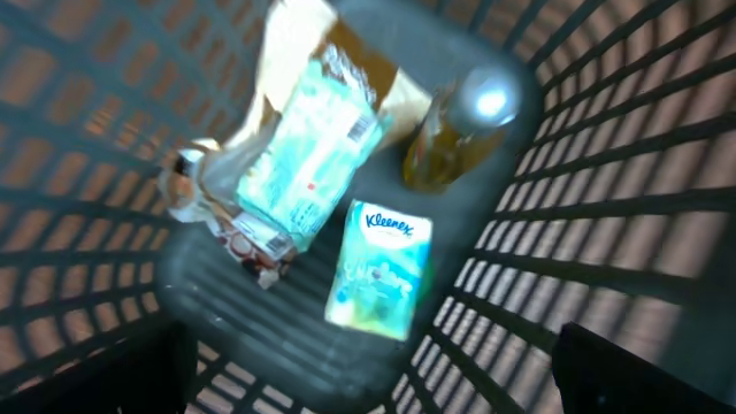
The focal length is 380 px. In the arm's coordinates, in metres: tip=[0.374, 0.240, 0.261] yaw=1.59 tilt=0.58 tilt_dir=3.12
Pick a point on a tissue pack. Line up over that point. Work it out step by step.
Tissue pack: at (380, 270)
Going straight down, the gripper lands at: (362, 291)
Gap right in the image ≈ 0.010 m
Gap up in the image ≈ 0.012 m
Image right, in the arm's axes = (cos(yaw), sin(yaw)) = (cos(1.59), sin(1.59)) = (-0.019, 1.000)
Image up, in the arm's axes = (-sin(yaw), cos(yaw)) = (-1.000, -0.019)
Move = gap right × image right + gap up × image up = 0.010 × (-0.019, 1.000) + 0.012 × (-1.000, -0.019) = (-0.012, 0.010) m
New position = tip + move = (0.374, 0.240) + (-0.012, 0.010) = (0.362, 0.250) m
Distance to move = √((-0.012)² + 0.010²) = 0.016 m
Lined up already (within 0.02 m)? 0.016 < 0.02, so yes
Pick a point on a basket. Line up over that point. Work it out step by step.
Basket: at (598, 173)
Going straight down, the gripper lands at: (362, 291)
Gap right in the image ≈ 0.133 m
Gap up in the image ≈ 0.067 m
Image right, in the arm's axes = (cos(yaw), sin(yaw)) = (cos(1.59), sin(1.59)) = (-0.019, 1.000)
Image up, in the arm's axes = (-sin(yaw), cos(yaw)) = (-1.000, -0.019)
Move = gap right × image right + gap up × image up = 0.133 × (-0.019, 1.000) + 0.067 × (-1.000, -0.019) = (-0.070, 0.132) m
New position = tip + move = (0.374, 0.240) + (-0.070, 0.132) = (0.304, 0.372) m
Distance to move = √((-0.070)² + 0.132²) = 0.149 m
Lined up already (within 0.02 m)? 0.149 ≥ 0.02, so no
